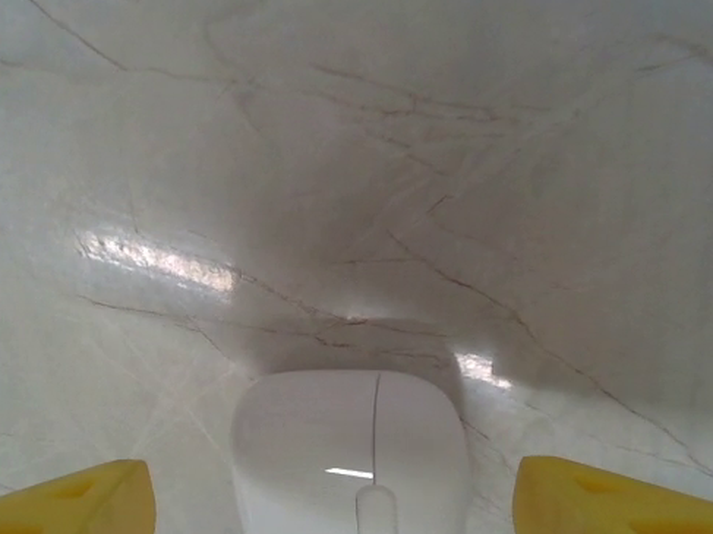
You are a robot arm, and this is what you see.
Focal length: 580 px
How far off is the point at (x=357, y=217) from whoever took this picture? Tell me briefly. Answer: 10.6 cm.
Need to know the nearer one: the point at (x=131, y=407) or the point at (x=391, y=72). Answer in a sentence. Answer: The point at (x=391, y=72) is nearer the lens.
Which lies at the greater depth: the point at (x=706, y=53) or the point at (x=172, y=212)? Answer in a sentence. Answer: That would be the point at (x=172, y=212).
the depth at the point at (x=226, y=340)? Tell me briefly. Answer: Estimated at 11.8 cm.
